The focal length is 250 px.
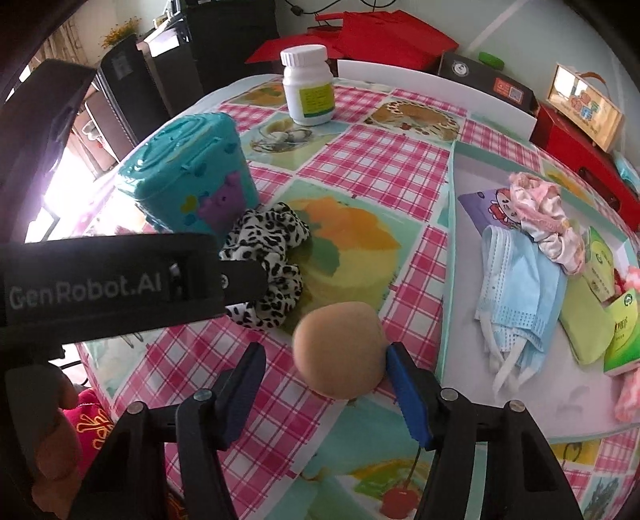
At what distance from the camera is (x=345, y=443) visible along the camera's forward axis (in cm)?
10.7

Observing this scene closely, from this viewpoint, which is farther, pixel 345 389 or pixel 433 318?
pixel 433 318

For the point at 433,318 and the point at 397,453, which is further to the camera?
the point at 433,318

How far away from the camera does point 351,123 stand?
0.821 feet

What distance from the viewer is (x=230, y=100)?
0.324 m

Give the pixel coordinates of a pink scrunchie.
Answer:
(544, 220)

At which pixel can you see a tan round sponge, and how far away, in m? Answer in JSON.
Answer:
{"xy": [340, 348], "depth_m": 0.111}

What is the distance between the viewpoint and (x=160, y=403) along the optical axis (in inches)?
4.58

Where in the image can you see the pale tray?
(450, 280)

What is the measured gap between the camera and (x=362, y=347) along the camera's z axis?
11.3 cm

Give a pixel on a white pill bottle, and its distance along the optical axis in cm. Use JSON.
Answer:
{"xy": [308, 84], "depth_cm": 20.1}

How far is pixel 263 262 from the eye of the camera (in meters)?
0.123

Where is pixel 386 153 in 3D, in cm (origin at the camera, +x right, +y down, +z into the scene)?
(6.1, -12.7, 21.5)

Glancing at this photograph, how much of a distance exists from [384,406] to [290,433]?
52 mm

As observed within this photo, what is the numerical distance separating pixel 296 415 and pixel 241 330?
61 mm

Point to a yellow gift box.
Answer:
[586, 108]

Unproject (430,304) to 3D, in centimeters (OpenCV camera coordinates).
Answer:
(6.4, 1.4, 13.9)

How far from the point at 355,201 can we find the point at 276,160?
9.9 cm

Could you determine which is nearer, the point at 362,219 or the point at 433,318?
the point at 433,318

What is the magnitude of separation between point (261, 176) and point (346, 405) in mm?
200

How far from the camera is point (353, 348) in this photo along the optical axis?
0.368 ft

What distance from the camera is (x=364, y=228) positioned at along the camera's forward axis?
16.9 cm
